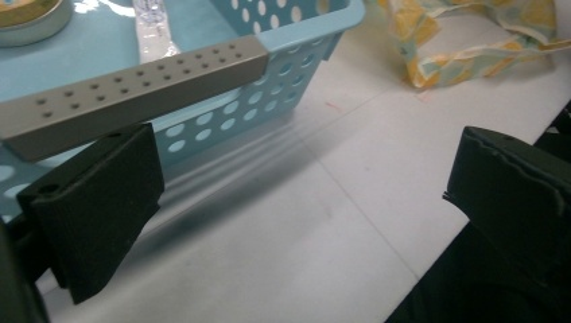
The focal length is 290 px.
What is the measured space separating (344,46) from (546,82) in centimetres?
22.5

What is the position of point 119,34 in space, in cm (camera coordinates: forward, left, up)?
(19.9, 11.4, 8.7)

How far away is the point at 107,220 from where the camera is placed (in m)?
0.064

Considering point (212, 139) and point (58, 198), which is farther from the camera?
point (212, 139)

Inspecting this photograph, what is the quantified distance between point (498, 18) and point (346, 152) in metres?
0.295

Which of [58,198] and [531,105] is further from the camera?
[531,105]

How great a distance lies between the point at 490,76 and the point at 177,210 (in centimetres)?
30.8

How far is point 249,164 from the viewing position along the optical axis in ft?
0.581

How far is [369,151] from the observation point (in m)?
0.204

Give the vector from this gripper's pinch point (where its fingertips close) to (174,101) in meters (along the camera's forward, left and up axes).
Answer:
(-0.010, 0.042, 0.015)

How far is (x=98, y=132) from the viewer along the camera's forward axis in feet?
0.267

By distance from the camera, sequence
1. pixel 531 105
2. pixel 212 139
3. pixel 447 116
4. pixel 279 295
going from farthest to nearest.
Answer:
1. pixel 531 105
2. pixel 447 116
3. pixel 212 139
4. pixel 279 295

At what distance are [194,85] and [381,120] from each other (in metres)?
0.163

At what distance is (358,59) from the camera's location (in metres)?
0.250

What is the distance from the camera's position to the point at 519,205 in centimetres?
6.5

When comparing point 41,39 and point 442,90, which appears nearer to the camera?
point 41,39

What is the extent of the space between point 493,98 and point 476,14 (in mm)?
133

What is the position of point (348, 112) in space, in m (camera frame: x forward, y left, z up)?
(0.218, -0.047, 0.037)

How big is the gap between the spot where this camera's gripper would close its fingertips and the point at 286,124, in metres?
0.093

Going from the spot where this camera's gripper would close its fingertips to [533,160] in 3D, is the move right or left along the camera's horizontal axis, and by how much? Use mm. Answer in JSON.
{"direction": "right", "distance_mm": 50}

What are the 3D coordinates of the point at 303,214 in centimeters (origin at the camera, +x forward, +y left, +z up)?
(17.0, -1.1, -3.1)

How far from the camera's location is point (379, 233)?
0.175 m

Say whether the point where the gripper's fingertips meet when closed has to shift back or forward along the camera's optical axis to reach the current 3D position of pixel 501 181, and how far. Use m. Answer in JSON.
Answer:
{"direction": "back", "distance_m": 0.039}

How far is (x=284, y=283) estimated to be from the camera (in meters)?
0.149

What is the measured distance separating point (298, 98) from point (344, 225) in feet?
0.281

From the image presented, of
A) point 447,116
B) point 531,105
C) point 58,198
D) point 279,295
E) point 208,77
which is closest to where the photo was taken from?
point 58,198

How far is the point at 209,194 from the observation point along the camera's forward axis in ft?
0.532
